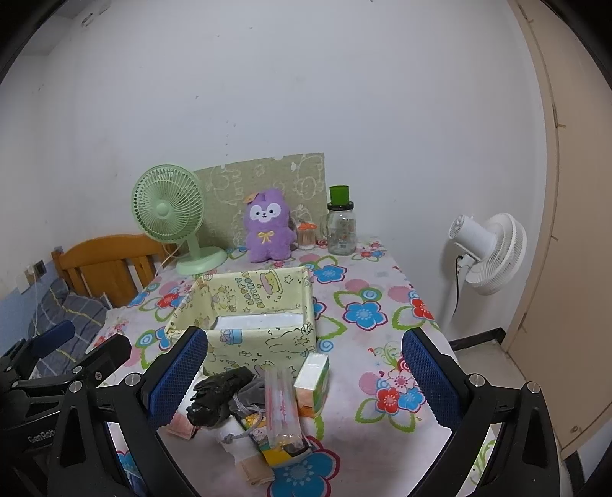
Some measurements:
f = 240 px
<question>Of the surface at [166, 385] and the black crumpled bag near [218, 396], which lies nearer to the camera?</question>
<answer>the surface at [166, 385]</answer>
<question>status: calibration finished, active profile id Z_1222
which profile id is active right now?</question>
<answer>it's Z_1222</answer>
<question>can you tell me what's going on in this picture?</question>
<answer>a table with a flowery cloth holds a cartoon-print box, a plush toy, a jar, a green fan and some small clutter, with robot grippers reaching in from the bottom corners.</answer>
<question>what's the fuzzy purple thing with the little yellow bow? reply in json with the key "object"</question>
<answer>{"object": "plush toy"}</answer>
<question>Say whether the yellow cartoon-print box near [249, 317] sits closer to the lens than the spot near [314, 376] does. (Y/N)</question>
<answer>N</answer>
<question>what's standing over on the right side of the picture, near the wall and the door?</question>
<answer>it's a white fan.</answer>
